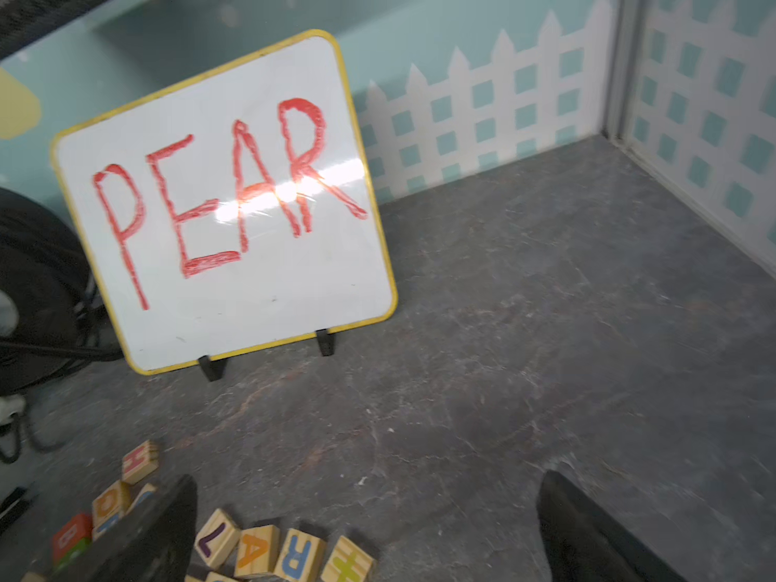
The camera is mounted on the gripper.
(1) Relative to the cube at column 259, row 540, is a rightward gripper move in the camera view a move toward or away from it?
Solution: away from
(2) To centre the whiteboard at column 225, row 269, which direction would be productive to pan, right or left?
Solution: left
